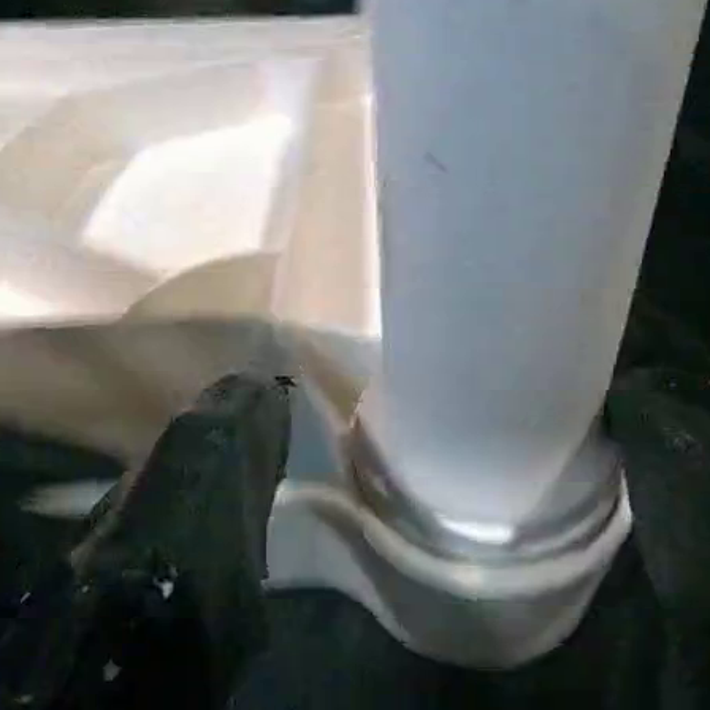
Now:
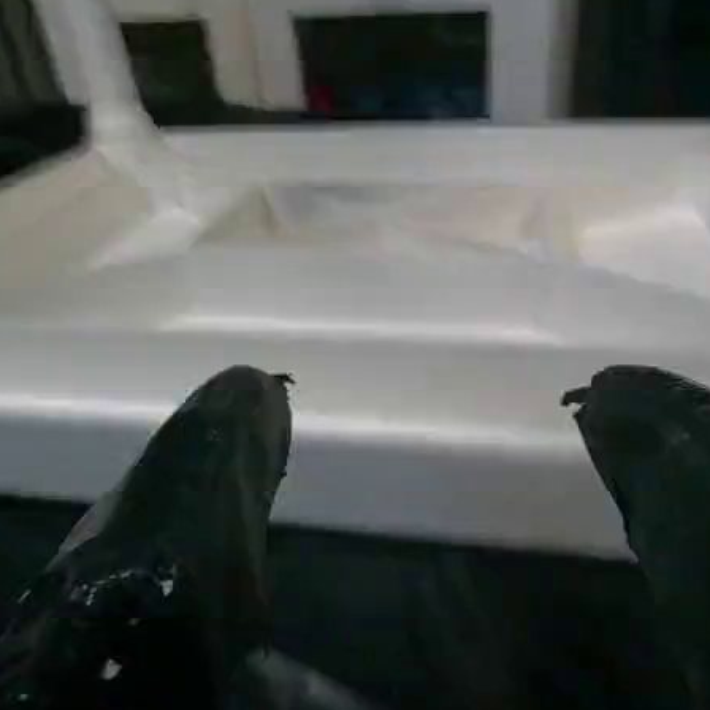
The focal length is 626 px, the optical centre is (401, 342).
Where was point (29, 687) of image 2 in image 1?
on the gripper
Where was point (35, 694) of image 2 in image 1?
on the gripper
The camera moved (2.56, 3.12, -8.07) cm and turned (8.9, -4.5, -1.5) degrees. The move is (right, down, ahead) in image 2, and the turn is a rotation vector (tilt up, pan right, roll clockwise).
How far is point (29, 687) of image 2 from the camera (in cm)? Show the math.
Same point in image 1: it moves with the camera, so can't triangulate
Depth by eye ≈ 4.7 cm
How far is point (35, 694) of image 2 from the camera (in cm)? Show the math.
Same point in image 1: it moves with the camera, so can't triangulate
Depth by eye ≈ 4.7 cm
